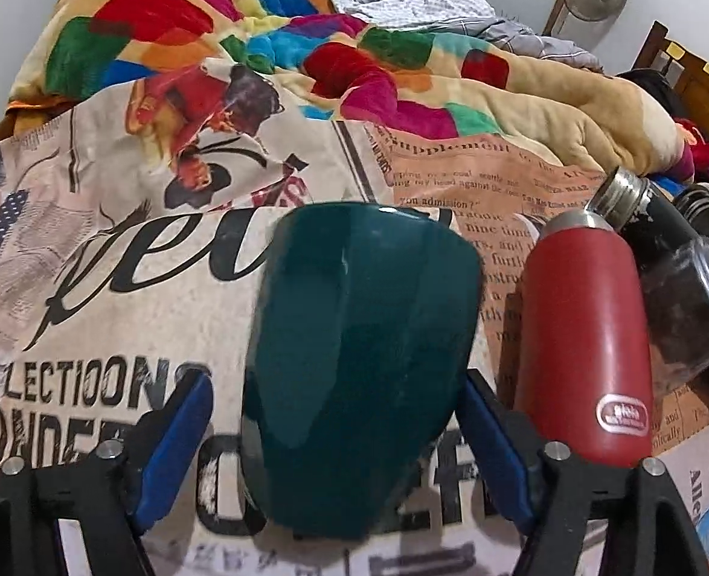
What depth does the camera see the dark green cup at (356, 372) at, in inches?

3.4 inches

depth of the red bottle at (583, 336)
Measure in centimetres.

11.5 centimetres

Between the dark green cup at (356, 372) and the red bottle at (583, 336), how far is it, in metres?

0.087 metres

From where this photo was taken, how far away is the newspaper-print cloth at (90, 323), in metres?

0.145 metres

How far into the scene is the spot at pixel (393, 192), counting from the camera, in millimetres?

349 millimetres

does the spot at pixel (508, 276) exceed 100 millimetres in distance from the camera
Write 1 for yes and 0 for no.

1

